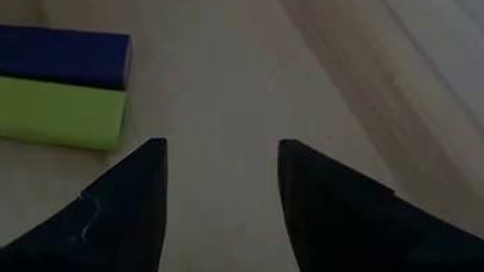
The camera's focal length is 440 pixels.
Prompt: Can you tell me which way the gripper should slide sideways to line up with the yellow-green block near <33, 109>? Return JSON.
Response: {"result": "left"}

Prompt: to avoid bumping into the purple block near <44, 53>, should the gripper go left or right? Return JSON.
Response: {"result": "right"}

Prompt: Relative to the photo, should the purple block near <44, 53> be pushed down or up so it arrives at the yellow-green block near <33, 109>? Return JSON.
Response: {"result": "down"}

